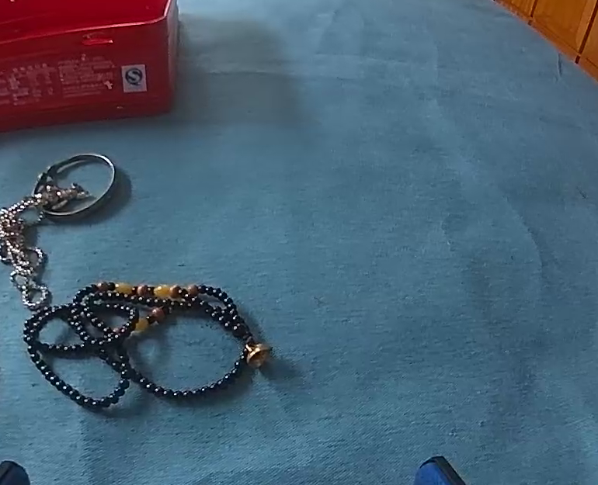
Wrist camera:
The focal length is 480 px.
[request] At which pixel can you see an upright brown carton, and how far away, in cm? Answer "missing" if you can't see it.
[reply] missing
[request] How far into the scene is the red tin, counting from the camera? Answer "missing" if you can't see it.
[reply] I'd estimate 26.4 cm.
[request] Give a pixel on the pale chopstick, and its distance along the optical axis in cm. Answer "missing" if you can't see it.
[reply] missing
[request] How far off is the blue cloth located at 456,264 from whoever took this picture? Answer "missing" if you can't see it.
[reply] It's roughly 24.6 cm from the lens.
